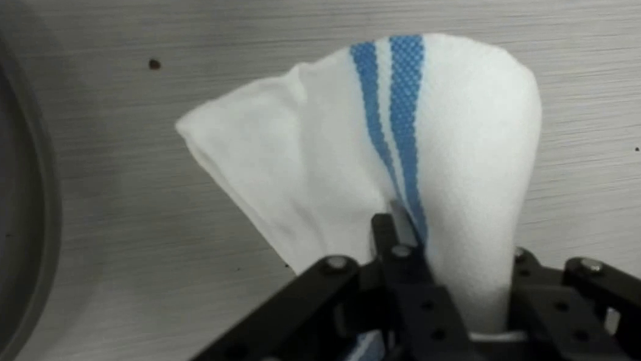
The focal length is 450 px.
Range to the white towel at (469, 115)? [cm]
14.1

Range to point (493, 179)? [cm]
13.5

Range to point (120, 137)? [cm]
26.1

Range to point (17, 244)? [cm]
26.4

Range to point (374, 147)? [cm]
16.8

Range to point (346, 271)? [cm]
11.6

